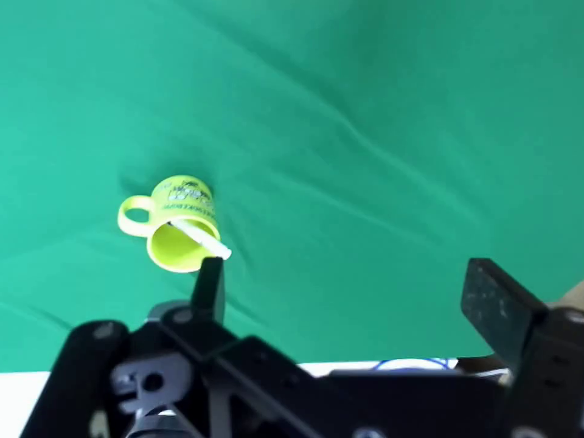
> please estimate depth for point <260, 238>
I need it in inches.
26.2
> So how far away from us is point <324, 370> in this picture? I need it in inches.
35.1
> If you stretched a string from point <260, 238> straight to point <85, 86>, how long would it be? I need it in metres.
0.312
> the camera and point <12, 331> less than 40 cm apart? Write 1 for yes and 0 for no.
0
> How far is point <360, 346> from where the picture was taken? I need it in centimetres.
88.1
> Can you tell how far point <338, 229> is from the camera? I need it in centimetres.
69.2
